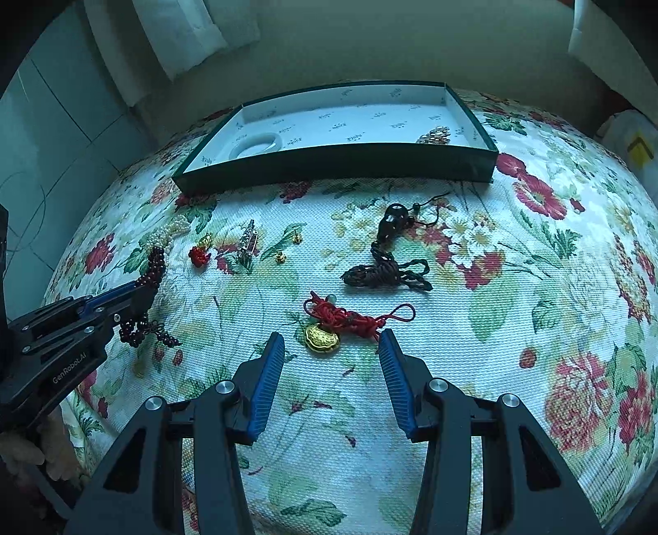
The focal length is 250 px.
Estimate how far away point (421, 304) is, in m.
0.142
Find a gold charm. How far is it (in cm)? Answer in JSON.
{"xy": [320, 340], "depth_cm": 13.5}
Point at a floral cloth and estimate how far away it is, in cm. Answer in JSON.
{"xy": [540, 307], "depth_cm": 12.2}
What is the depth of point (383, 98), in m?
0.301
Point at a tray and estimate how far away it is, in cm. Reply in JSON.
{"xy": [357, 129], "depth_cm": 26.4}
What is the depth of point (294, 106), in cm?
33.2
